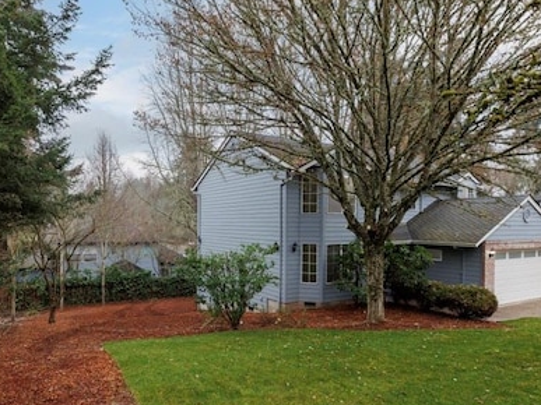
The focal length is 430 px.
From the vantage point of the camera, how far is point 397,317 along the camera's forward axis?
477 inches

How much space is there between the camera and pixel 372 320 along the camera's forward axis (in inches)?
427

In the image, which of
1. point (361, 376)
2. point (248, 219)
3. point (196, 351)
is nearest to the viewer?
point (361, 376)

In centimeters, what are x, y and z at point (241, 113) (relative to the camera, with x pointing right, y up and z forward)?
(-87, 249, 1230)

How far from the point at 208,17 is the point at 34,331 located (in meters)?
8.95

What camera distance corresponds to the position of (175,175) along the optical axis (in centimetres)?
2219

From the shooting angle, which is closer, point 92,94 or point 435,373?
point 435,373

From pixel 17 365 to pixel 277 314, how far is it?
7.55m

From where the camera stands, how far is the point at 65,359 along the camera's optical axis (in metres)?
7.34

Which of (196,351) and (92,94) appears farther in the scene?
(92,94)

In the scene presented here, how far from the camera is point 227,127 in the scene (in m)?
11.3

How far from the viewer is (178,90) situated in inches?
757

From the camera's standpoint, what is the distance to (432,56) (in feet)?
27.7

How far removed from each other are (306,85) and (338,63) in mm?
1693

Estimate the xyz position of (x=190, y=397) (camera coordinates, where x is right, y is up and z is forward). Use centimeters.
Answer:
(-108, -263, 551)

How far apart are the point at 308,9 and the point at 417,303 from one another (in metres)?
9.56

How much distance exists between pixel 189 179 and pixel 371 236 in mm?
13657

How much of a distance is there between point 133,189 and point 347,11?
63.5ft

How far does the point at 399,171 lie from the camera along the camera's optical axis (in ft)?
33.4

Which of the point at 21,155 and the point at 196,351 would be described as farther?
the point at 21,155

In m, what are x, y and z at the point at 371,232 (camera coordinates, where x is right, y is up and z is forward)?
(2.42, -0.76, 10.58)

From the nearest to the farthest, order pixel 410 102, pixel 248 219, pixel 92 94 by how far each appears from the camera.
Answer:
pixel 410 102, pixel 92 94, pixel 248 219

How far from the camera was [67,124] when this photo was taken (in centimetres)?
1384
